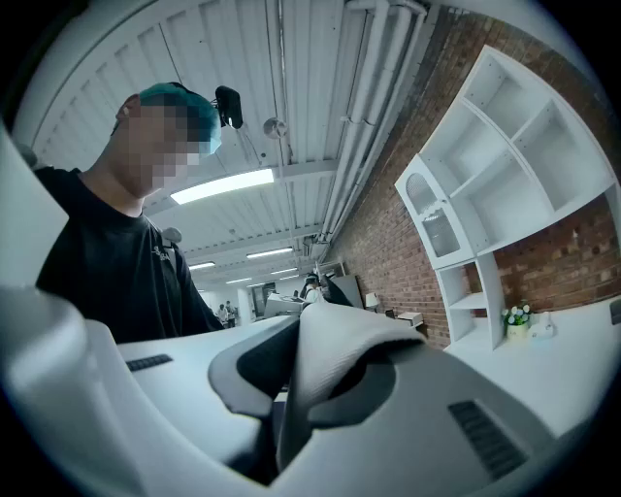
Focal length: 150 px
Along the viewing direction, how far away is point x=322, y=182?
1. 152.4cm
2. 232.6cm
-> 2
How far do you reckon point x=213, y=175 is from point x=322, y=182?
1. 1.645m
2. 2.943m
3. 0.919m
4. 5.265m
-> 1
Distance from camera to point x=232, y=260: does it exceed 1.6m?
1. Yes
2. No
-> 1
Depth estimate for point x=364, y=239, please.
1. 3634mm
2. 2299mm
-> 2
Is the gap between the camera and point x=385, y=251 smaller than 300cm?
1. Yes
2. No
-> 1
